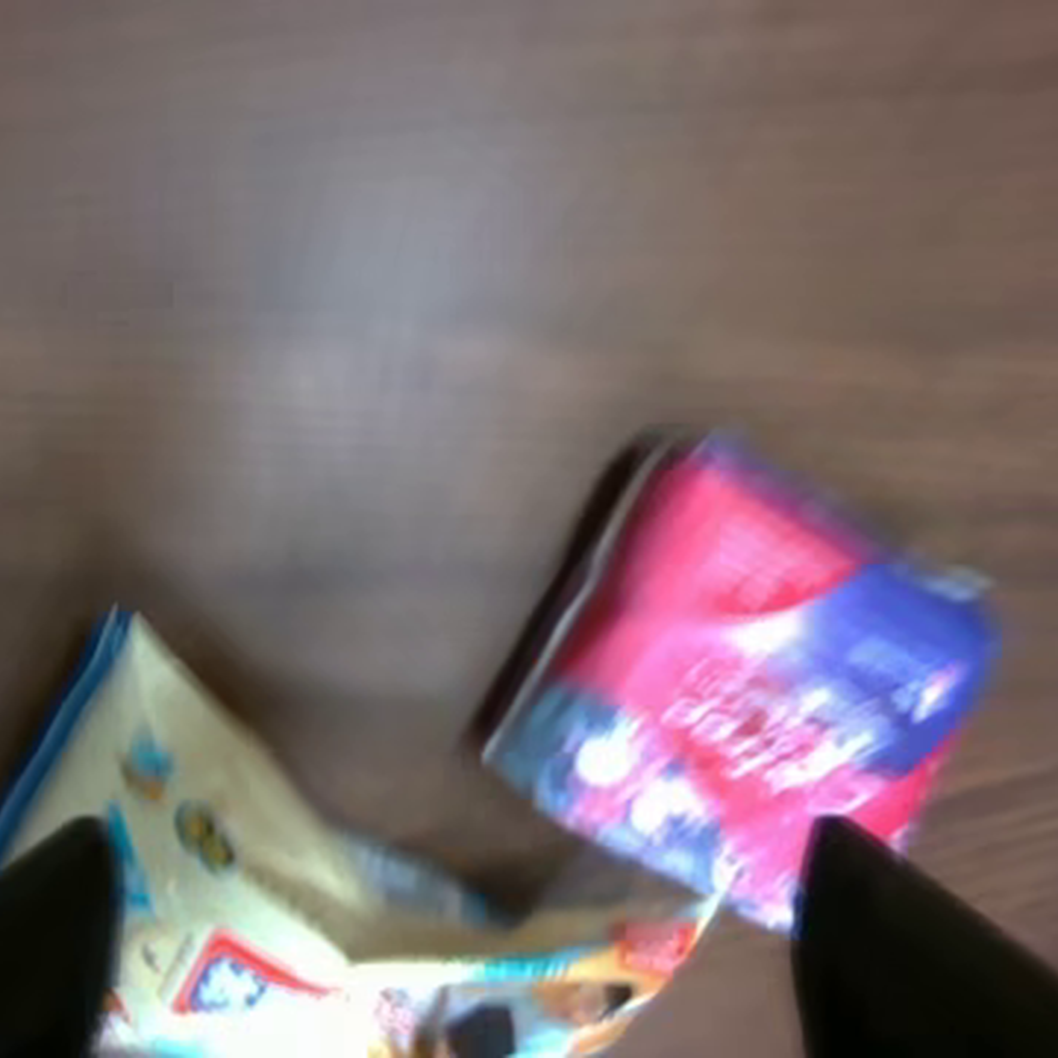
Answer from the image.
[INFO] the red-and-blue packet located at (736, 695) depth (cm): 28.3
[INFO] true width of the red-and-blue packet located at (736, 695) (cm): 13.5
